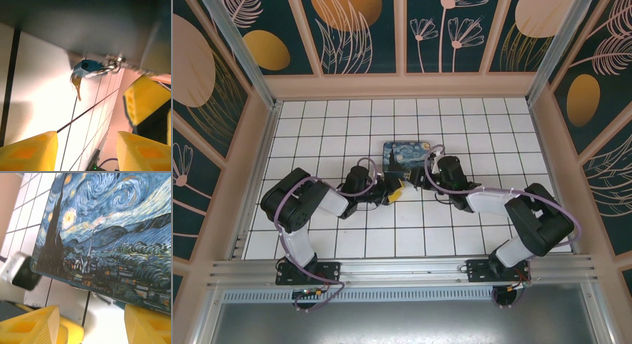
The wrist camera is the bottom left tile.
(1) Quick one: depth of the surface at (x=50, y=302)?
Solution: 25.4 centimetres
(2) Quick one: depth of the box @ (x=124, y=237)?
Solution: 9.1 centimetres
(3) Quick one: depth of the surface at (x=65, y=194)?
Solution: 15.8 centimetres
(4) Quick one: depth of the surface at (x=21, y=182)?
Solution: 67.3 centimetres
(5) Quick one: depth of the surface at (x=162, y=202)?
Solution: 7.8 centimetres
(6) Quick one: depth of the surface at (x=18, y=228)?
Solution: 48.5 centimetres
